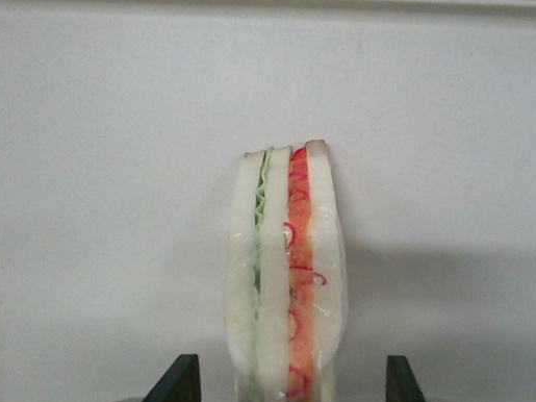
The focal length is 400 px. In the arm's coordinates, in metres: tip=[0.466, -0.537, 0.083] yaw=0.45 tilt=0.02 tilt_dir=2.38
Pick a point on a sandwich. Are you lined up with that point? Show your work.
Sandwich: pixel (281, 307)
Going straight down, the gripper lands at: (295, 368)
Offset right in the image ≈ -0.006 m
Offset up in the image ≈ 0.025 m
Image right, in the arm's axes = (cos(yaw), sin(yaw)) = (cos(0.45), sin(0.45)) = (0.900, 0.435)
Image up, in the arm's axes = (-sin(yaw), cos(yaw)) = (-0.435, 0.900)
Move = offset right · image right + offset up · image up = -0.006 · (0.900, 0.435) + 0.025 · (-0.435, 0.900) = (-0.016, 0.020) m
Target = tip + move = (0.466, -0.537) + (-0.016, 0.020) = (0.450, -0.517) m
Distance to move = √((-0.016)² + 0.020²) = 0.026 m
Lined up (within 0.02 m)? 0.026 ≥ 0.02, so no
